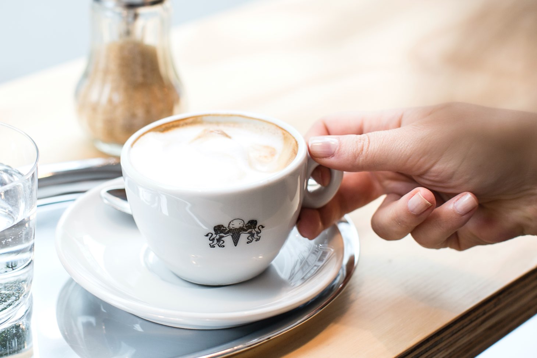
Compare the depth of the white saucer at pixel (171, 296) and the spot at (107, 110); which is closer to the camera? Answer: the white saucer at pixel (171, 296)
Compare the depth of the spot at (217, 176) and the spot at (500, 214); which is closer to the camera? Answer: the spot at (217, 176)
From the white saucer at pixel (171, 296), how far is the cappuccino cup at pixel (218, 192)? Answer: roughly 2.6 inches
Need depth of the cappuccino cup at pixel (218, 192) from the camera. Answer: roughly 15.3 inches
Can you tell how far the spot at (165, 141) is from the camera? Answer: roughly 17.4 inches
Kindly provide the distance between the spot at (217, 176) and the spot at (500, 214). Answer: roughly 6.9 inches
